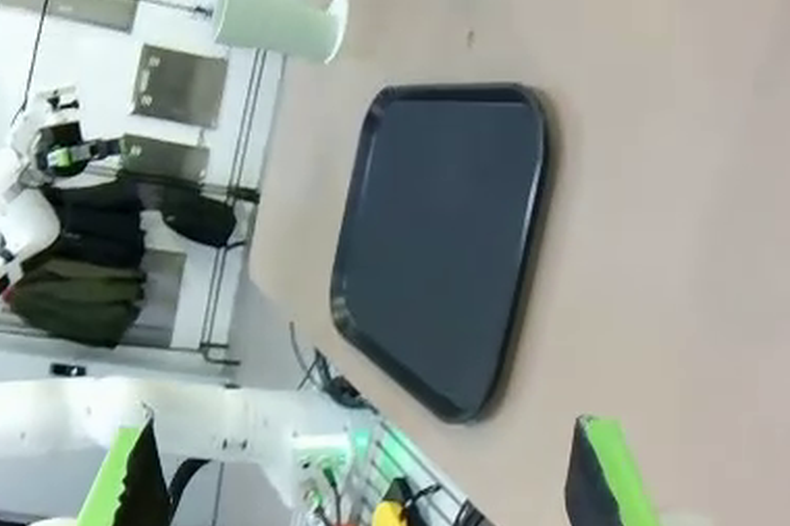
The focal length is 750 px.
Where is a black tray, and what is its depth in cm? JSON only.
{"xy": [437, 238], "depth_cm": 64.7}
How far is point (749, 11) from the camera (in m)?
0.357
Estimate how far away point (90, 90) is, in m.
4.197
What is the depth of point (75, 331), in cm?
414.4
